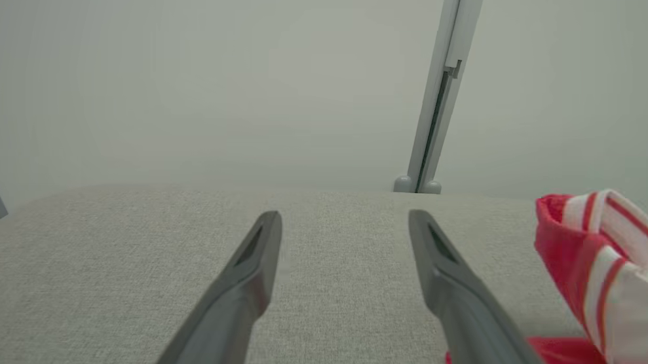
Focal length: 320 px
Prompt: Find the distance between point (113, 113) and the camera.
Response: I'd say 70.2 centimeters.

Prompt: Find the distance between point (68, 136) and the camera.
Response: I'd say 72.7 centimeters.

Prompt: Find the distance between point (603, 32) and the camera.
Response: I'd say 56.9 centimeters.

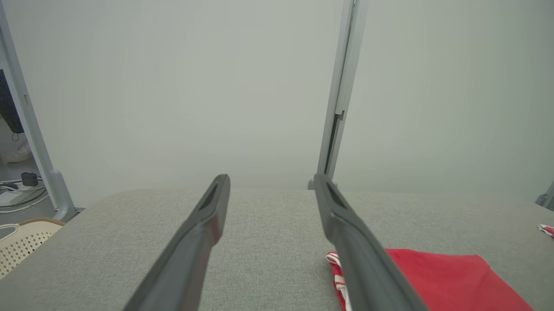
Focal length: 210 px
Prompt: Find the distance between point (445, 149) and the camera.
Response: I'd say 77.2 centimeters.

Prompt: Find the distance between point (422, 234) and the camera.
Response: I'd say 34.9 centimeters.

Prompt: Find the distance between point (323, 162) and the camera.
Response: I'd say 79.9 centimeters.

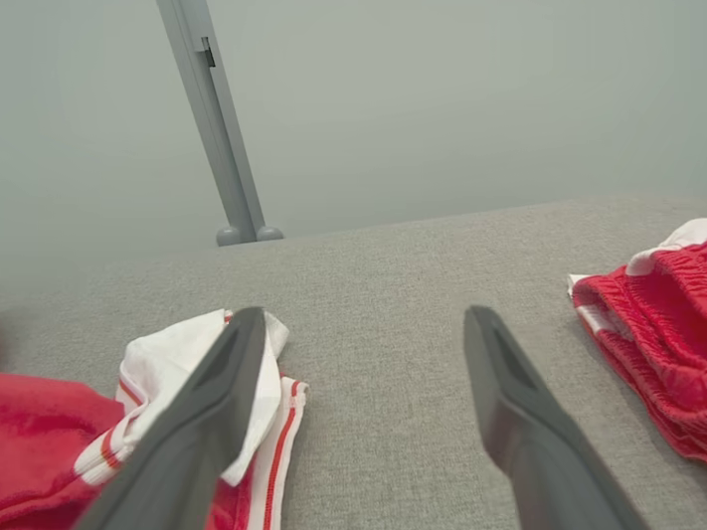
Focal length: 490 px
Prompt: Find the distance between point (494, 507) and the camera.
Response: I'd say 18.7 centimeters.

Prompt: Find the distance between point (476, 201) and the camera.
Response: I'd say 72.5 centimeters.

Prompt: Find the distance between point (531, 130) and the camera.
Response: I'd say 67.1 centimeters.

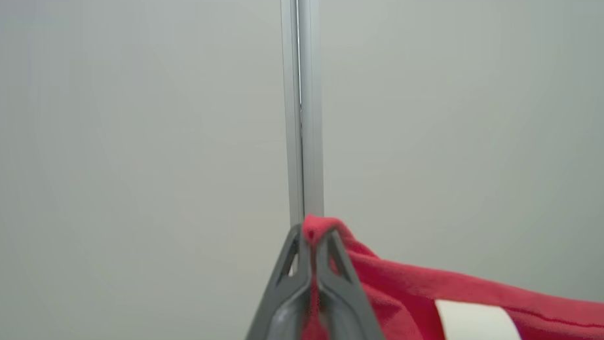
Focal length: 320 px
Prompt: Find the distance between point (274, 7) and the camera.
Response: I'd say 61.3 centimeters.

Prompt: Find the distance between point (581, 291) and the camera.
Response: I'd say 84.2 centimeters.

Prompt: Find the distance between point (475, 255) and the camera.
Response: I'd say 73.7 centimeters.

